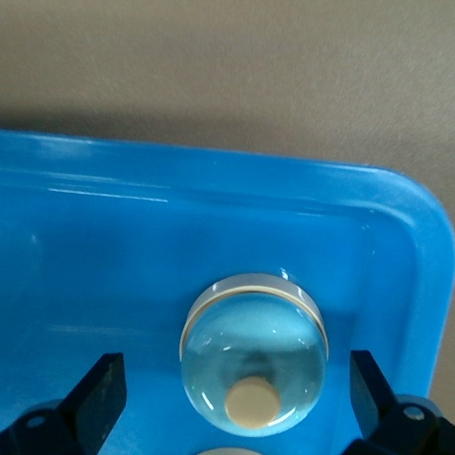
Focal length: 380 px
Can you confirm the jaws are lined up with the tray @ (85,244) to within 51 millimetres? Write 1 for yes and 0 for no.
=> 0
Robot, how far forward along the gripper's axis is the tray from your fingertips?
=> I'd say 5 millimetres.
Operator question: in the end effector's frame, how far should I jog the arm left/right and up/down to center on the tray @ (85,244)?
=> The gripper should go 65 millimetres left and 49 millimetres up.
